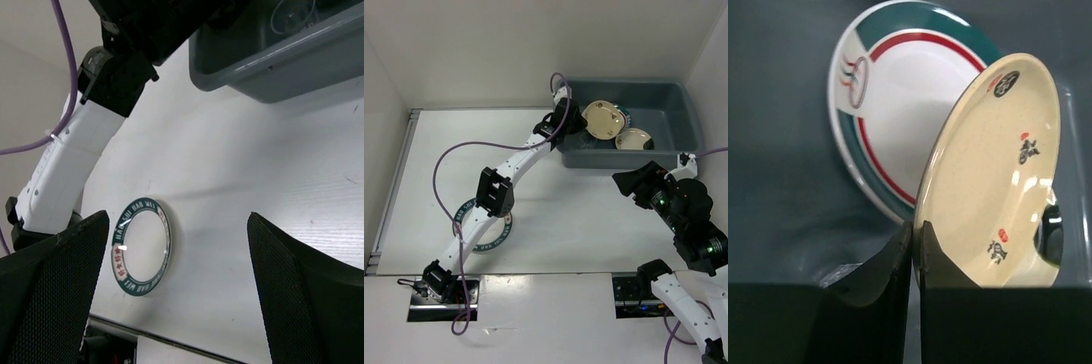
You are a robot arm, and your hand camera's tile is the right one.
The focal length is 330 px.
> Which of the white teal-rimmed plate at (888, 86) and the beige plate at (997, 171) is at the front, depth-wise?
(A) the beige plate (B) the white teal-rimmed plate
(A) the beige plate
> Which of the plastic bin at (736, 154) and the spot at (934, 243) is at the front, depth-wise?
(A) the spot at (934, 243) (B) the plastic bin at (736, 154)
(A) the spot at (934, 243)
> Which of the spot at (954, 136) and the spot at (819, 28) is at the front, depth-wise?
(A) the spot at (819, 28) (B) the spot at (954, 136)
(B) the spot at (954, 136)
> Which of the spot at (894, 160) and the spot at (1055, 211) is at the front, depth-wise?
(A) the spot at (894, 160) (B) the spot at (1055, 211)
(A) the spot at (894, 160)
